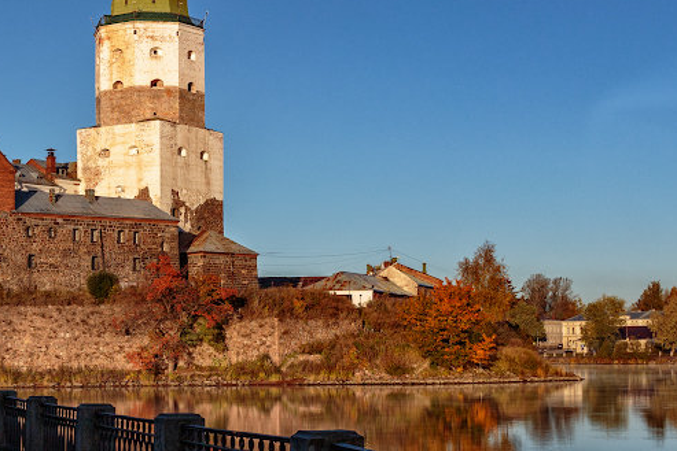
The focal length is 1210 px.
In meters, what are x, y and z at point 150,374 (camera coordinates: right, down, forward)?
(-12.06, 9.61, 76.70)

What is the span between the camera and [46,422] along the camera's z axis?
15880mm

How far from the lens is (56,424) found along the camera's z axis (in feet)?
50.7

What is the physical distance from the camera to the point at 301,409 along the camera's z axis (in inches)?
2156

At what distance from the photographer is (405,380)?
3060 inches

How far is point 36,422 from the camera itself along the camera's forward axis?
16064mm

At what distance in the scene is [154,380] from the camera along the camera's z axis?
74620 mm

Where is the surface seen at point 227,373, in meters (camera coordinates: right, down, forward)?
(-7.34, 9.77, 79.20)

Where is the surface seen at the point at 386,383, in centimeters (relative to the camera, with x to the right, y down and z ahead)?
(296, 999, 7695)

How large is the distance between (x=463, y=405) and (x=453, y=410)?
168 inches

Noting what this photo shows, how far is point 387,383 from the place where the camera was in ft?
253

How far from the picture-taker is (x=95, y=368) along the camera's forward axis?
7739 centimetres

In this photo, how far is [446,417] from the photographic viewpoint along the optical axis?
4922 centimetres
